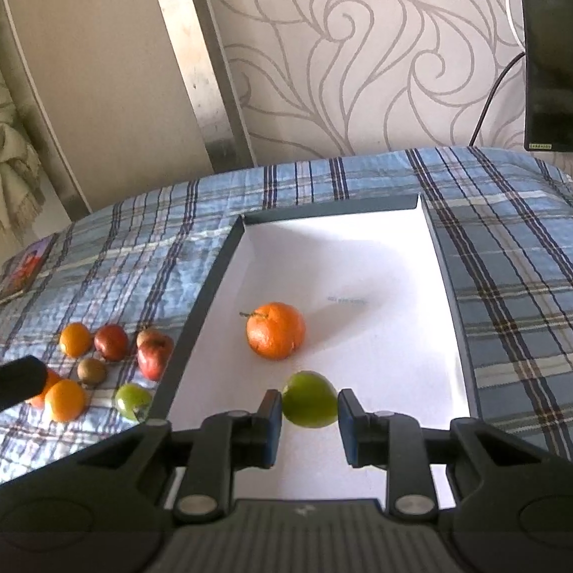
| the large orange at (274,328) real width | 0.039 m. |
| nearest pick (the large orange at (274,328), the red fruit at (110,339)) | The large orange. |
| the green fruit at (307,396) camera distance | 0.144 m. |
